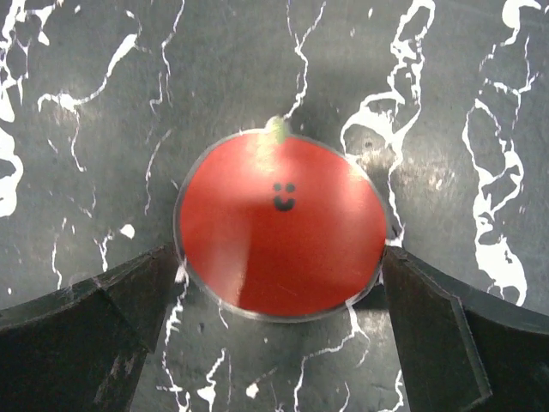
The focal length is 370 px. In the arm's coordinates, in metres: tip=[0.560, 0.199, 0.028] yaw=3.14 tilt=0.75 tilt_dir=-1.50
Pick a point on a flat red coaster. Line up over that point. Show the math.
Flat red coaster: at (281, 223)
Spot straight below the gripper: (276, 253)
Offset right in the image ~ 0.002 m
Offset up in the image ~ 0.013 m
Image right, in the arm's axes = (cos(yaw), sin(yaw)) = (cos(3.14), sin(3.14)) = (-1.000, 0.002)
Image up, in the arm's axes = (-sin(yaw), cos(yaw)) = (-0.002, -1.000)
Move = offset right * image right + offset up * image up = 0.002 * (-1.000, 0.002) + 0.013 * (-0.002, -1.000) = (-0.002, -0.013) m
New position = tip + move = (0.560, 0.199) + (-0.002, -0.013) = (0.558, 0.186) m
Length of the move = sqrt((-0.002)**2 + (-0.013)**2) = 0.013 m
Lined up already (within 0.02 m)? 0.013 < 0.02, so yes
